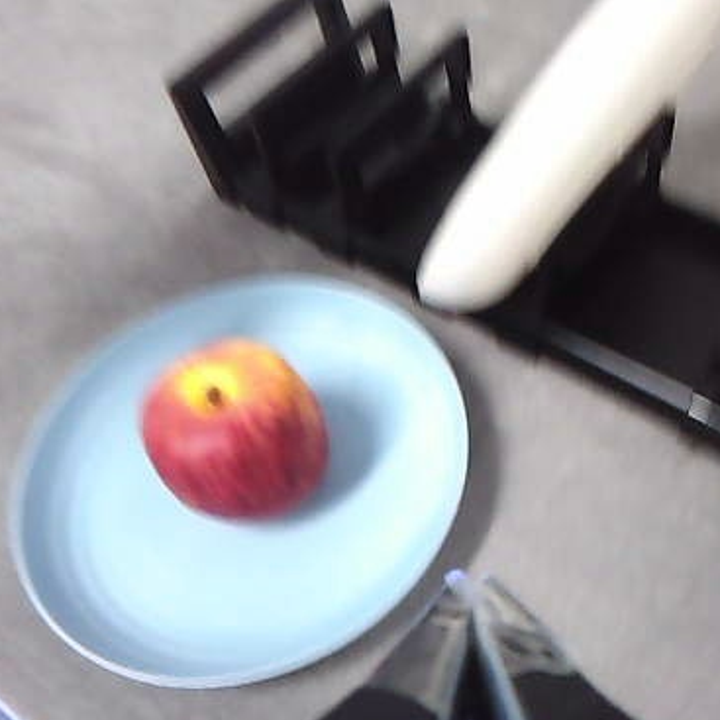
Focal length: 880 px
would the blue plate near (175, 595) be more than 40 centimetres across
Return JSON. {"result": false}
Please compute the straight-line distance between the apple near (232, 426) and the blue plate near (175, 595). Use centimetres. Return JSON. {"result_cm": 8.6}
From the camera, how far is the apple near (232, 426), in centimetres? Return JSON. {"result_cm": 33.9}
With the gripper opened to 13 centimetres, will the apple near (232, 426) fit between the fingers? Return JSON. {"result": true}
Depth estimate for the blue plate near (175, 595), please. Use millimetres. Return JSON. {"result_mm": 374}
